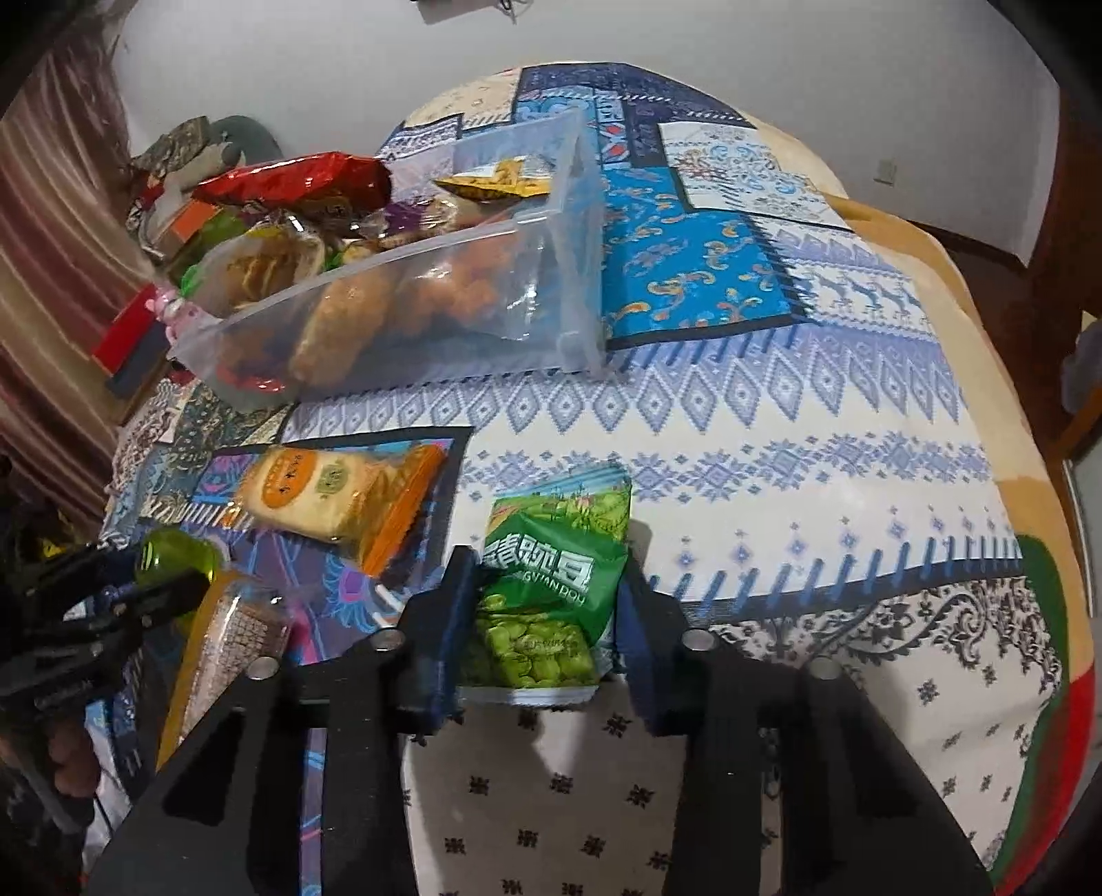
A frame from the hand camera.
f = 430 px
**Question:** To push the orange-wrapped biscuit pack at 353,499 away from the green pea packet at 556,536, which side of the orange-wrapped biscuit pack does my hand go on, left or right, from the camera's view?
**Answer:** right

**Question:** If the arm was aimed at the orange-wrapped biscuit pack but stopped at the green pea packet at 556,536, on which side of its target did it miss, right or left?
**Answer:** right

